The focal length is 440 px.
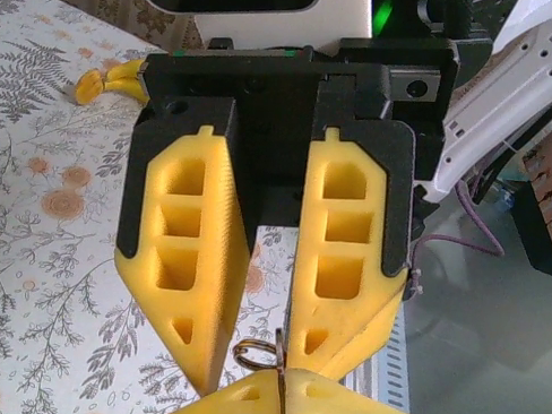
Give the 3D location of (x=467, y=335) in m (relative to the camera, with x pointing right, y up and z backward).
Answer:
(0.251, -0.168, -0.564)

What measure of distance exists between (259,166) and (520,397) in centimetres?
55.5

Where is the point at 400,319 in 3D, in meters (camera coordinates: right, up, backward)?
(0.154, -0.139, -0.535)

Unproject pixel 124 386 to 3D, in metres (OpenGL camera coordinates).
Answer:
(-0.126, -0.149, -0.357)

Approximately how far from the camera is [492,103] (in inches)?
15.61

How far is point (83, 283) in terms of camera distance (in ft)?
1.31

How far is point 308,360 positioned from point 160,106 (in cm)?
8.0

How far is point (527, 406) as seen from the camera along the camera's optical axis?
0.53 meters

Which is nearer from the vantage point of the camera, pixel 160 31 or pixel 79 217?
pixel 79 217

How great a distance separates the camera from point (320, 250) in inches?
3.99

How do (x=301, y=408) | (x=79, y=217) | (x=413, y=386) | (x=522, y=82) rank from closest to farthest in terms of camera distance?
(x=301, y=408)
(x=522, y=82)
(x=79, y=217)
(x=413, y=386)

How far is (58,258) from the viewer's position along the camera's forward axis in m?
0.41

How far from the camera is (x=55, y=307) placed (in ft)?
1.24

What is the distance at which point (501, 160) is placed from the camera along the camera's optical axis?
0.70 metres

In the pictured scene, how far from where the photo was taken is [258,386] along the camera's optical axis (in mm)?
81

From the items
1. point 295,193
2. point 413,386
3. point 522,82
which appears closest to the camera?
point 295,193

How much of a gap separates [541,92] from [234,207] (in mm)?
362

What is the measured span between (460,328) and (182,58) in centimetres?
55.2

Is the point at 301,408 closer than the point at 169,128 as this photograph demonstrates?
Yes

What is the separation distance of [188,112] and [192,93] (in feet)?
0.04

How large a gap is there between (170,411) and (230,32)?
0.33 metres

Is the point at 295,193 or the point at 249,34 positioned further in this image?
the point at 295,193

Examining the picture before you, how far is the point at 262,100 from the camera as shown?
13.0 centimetres
